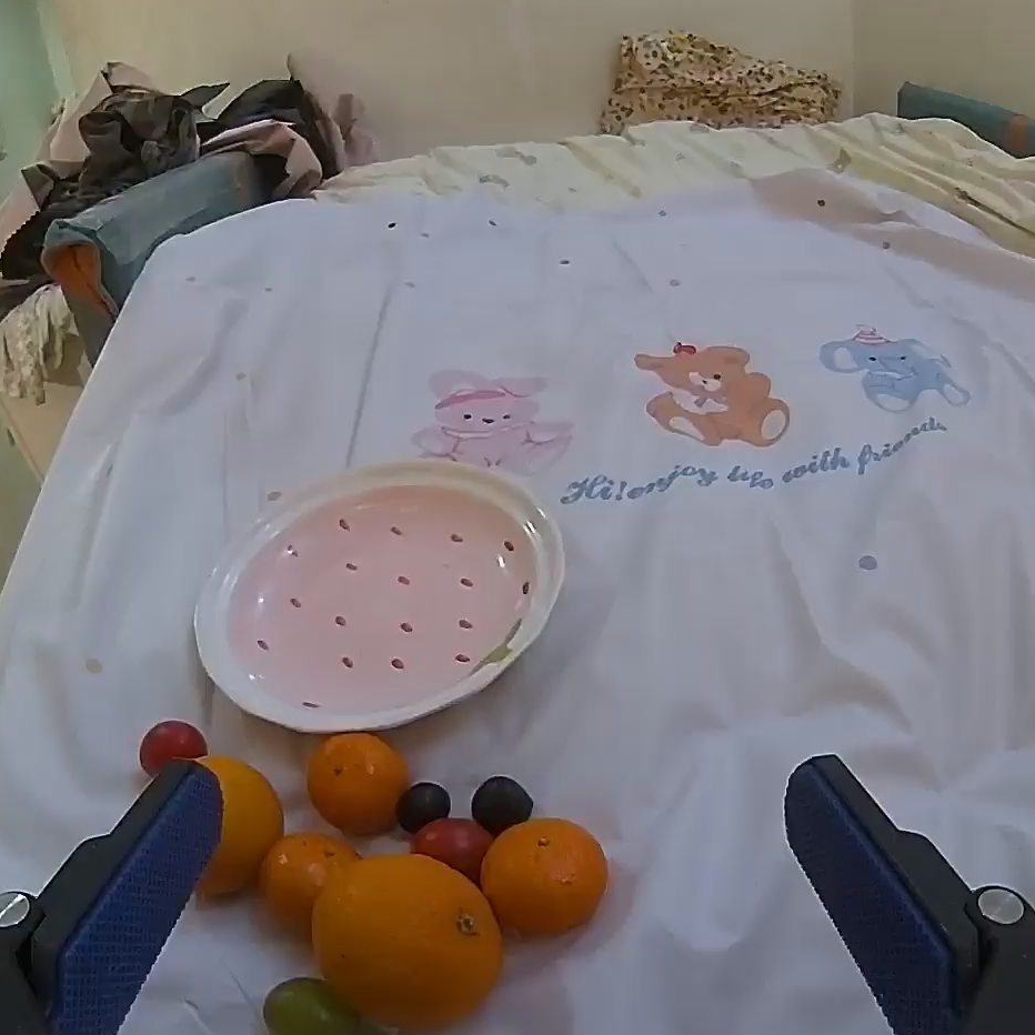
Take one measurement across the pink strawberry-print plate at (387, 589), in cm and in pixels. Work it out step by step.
Physical size ≈ 19.9 cm
Edges: (205, 666), (554, 523)
Apparent size = √((554 − 205)² + (666 − 523)²) = 377 px
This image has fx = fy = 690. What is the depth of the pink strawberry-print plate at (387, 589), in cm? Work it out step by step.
Distance from the camera = focal length × physical size / apparent size = 690 × 19.9 / 377 = 36.4 cm
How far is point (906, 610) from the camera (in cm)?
30.1
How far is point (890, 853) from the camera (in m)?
0.074
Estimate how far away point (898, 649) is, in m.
0.288
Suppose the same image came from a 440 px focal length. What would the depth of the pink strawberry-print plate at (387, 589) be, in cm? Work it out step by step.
Distance from the camera = focal length × physical size / apparent size = 440 × 19.9 / 377 = 23.2 cm
